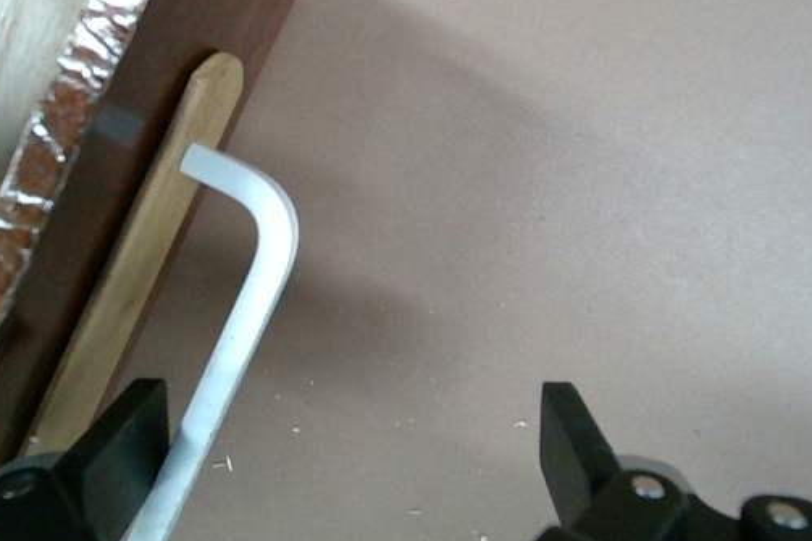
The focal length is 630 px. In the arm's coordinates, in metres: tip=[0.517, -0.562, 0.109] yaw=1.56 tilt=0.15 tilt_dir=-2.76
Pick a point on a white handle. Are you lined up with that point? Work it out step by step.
White handle: at (209, 167)
Where the gripper would land: (388, 329)
Offset right in the picture ≈ -0.029 m
Offset up in the picture ≈ 0.064 m
Picture right, in the arm's axes = (cos(yaw), sin(yaw)) = (cos(1.56), sin(1.56)) = (0.011, 1.000)
Picture up, in the arm's axes = (-sin(yaw), cos(yaw)) = (-1.000, 0.011)
Move = offset right * picture right + offset up * picture up = -0.029 * (0.011, 1.000) + 0.064 * (-1.000, 0.011) = (-0.064, -0.028) m
Goal = tip + move = (0.517, -0.562) + (-0.064, -0.028) = (0.453, -0.590) m
Distance to move = sqrt((-0.064)^2 + (-0.028)^2) = 0.070 m
Lined up (within 0.02 m)? 0.070 >= 0.02, so no
